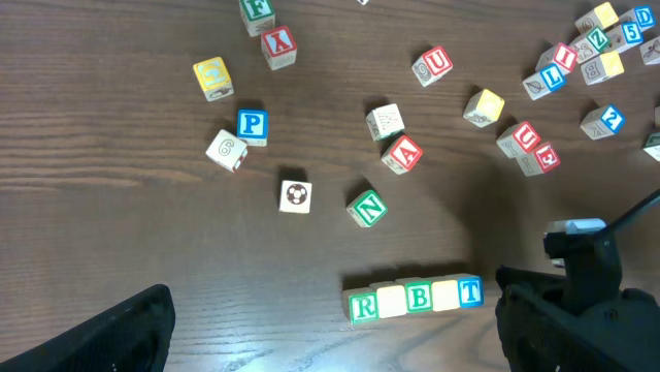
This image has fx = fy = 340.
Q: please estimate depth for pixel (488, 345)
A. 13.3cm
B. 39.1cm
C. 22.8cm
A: B.
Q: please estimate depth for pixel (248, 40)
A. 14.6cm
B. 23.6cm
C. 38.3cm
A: C.
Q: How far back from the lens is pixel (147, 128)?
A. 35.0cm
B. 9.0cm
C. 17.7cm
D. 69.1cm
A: A.
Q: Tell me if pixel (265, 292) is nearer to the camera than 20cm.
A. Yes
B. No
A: B.
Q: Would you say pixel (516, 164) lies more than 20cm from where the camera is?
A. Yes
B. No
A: A.
